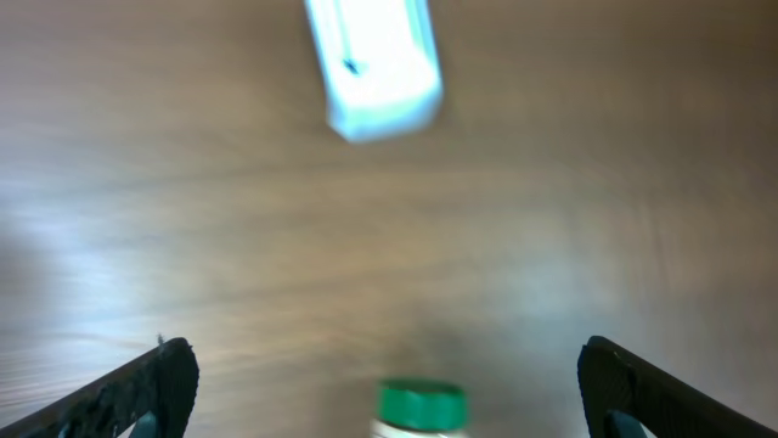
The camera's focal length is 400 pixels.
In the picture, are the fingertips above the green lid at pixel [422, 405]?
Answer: yes
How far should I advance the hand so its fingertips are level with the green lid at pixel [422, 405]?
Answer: ~11.7 centimeters
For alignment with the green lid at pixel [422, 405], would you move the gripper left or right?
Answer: right
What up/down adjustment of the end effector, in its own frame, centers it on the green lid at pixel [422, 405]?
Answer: down: 16.2 centimeters
